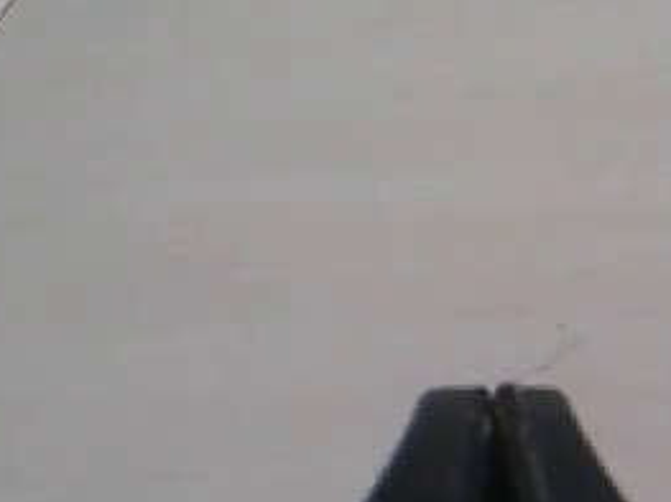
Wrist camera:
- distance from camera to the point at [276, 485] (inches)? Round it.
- 14 in
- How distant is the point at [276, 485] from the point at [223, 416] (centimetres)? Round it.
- 3 cm
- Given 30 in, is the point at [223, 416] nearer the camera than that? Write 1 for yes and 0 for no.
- 1
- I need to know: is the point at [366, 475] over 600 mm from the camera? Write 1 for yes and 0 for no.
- 0
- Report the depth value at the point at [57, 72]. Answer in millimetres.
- 564 mm
